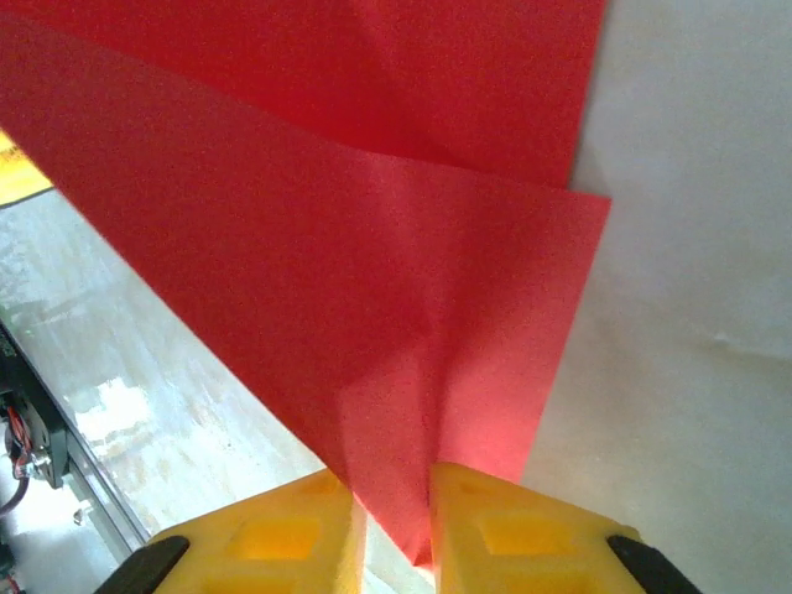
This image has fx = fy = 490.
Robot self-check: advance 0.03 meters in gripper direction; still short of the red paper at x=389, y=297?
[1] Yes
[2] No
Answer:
2
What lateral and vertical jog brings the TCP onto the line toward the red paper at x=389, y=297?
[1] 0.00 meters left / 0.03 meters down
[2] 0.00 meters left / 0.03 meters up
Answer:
2
